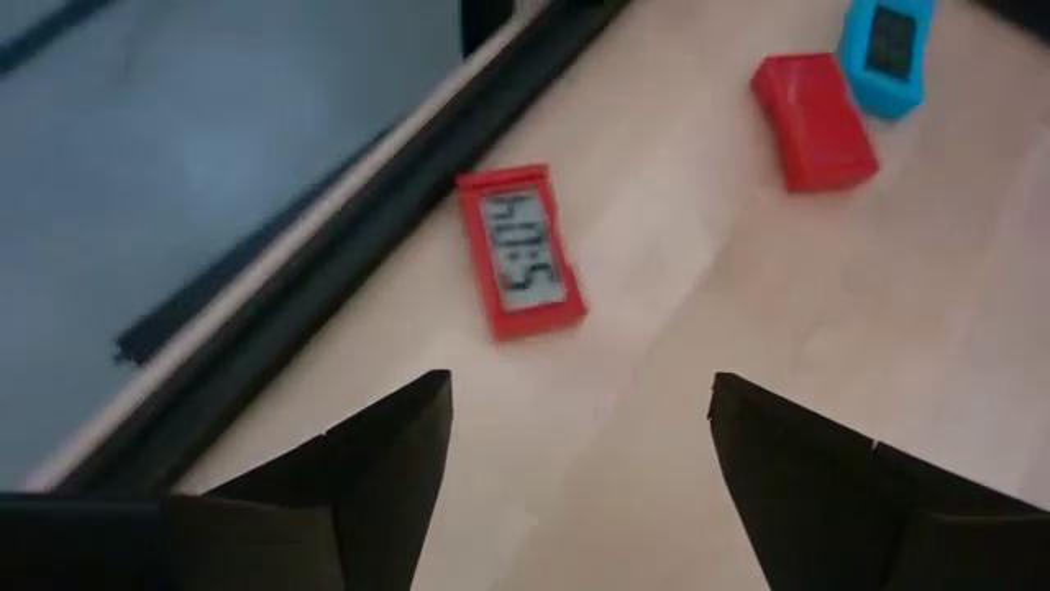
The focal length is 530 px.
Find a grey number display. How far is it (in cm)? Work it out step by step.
Pixel: (520, 251)
Edge pixels: (509, 192), (536, 304)
Apparent size = sqrt((536 - 509)^2 + (304 - 192)^2) = 115 px
Real size ≈ 4.4 cm
Depth = focal length * real size / apparent size = 530 * 4.4 / 115 = 20.3 cm
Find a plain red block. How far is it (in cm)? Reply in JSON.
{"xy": [816, 122], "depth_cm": 22.2}
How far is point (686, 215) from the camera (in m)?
0.216
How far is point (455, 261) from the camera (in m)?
0.199
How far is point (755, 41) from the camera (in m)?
0.249
